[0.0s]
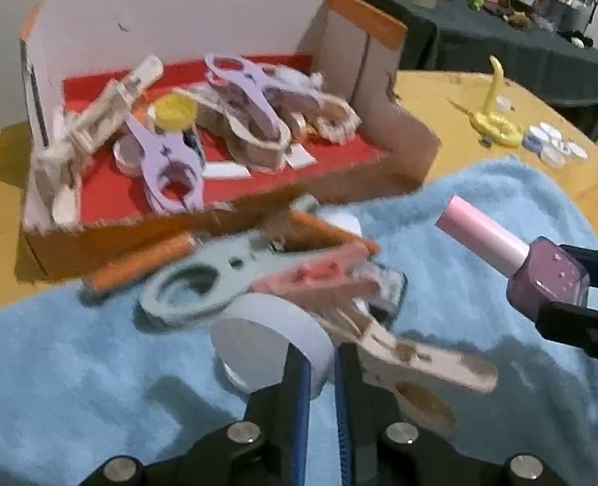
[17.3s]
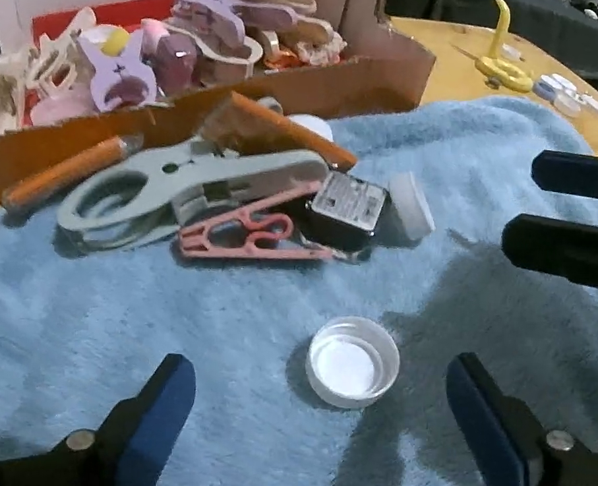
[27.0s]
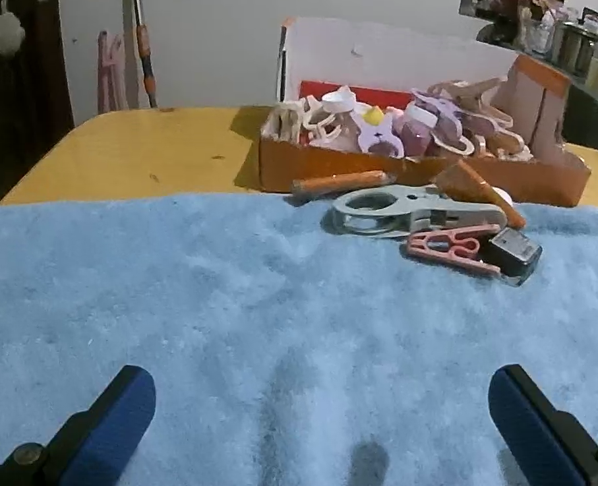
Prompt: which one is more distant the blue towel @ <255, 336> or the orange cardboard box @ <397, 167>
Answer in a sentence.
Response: The orange cardboard box is further away.

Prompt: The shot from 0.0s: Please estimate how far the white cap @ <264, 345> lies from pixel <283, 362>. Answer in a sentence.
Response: I get 0.7 centimeters.

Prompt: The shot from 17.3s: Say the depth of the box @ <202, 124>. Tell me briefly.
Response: Estimated at 15.9 centimeters.

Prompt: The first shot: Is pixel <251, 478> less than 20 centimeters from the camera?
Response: yes

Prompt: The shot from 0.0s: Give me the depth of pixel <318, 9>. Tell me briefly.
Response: 36.1 centimeters.

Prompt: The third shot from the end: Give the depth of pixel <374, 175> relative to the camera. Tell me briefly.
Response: Depth: 25.9 centimeters.

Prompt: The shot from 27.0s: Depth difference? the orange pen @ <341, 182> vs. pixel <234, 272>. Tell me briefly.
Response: Close to 4.1 centimeters.

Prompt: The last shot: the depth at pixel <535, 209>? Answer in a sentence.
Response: The camera is 28.2 centimeters from pixel <535, 209>.

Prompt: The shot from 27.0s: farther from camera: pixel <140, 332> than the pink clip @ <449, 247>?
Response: no

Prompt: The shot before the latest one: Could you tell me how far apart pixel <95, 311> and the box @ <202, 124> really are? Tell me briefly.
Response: Just about 8.6 centimeters.

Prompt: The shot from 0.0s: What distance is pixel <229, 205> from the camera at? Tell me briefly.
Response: Somewhere near 20.9 centimeters.

